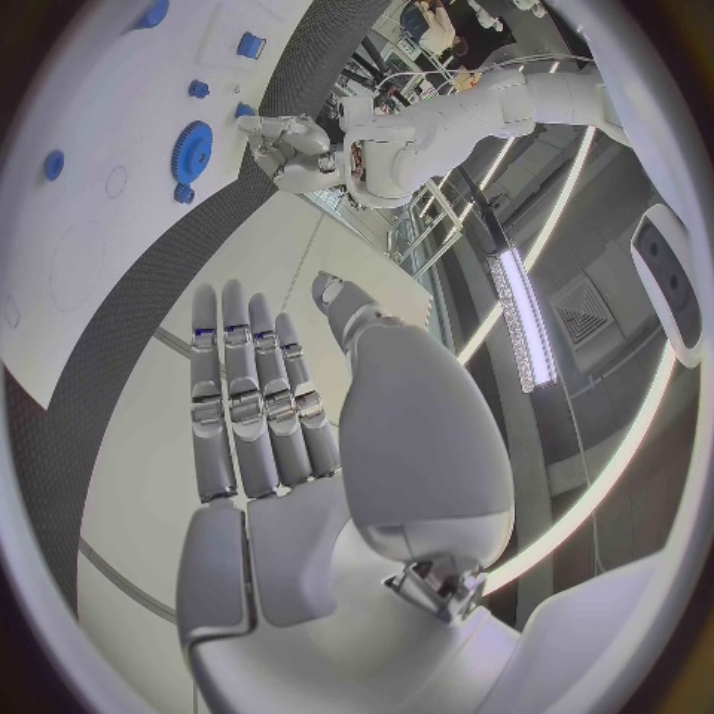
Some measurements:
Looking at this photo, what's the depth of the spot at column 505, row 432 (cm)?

Looks like 173.8 cm.

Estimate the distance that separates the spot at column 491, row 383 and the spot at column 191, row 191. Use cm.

approx 261.1 cm

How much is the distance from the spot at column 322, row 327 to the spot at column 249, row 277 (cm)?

approx 54.5 cm

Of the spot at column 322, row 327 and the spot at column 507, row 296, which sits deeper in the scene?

Farther: the spot at column 322, row 327

